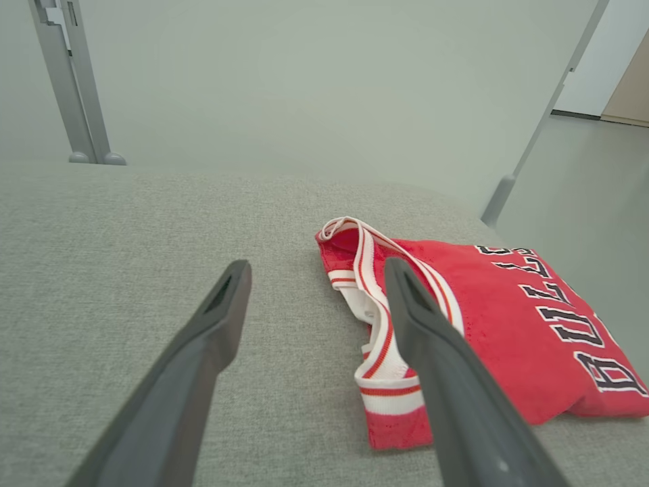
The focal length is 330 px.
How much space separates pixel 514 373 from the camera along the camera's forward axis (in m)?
0.19

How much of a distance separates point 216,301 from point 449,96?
2.538ft

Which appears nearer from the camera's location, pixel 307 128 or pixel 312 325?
pixel 312 325

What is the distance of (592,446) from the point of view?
0.20m

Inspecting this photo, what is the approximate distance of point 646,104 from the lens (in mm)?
2838

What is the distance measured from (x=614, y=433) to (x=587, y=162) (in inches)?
88.61

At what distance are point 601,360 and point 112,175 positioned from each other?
45.2cm

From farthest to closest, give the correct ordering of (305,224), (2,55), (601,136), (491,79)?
(601,136)
(491,79)
(2,55)
(305,224)

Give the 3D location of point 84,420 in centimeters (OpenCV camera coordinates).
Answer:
(-11.7, 8.6, 15.1)

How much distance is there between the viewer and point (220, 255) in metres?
0.26

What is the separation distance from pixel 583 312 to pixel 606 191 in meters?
1.84

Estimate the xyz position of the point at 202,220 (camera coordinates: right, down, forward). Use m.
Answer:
(-0.109, -0.020, 0.293)

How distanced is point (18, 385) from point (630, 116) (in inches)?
160.38

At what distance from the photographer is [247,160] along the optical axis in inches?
28.20

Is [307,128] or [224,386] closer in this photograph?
[224,386]

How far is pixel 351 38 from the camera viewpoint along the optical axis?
615 millimetres

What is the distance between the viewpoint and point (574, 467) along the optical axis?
0.610ft

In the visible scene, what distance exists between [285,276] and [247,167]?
1.726ft

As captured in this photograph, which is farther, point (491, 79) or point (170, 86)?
point (491, 79)

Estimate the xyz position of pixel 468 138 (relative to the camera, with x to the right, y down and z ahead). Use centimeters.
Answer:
(33.5, -24.6, 79.4)

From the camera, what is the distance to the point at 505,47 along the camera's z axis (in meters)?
0.68

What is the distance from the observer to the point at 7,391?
152 mm

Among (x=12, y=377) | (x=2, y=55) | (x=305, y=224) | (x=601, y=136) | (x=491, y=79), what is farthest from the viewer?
(x=601, y=136)
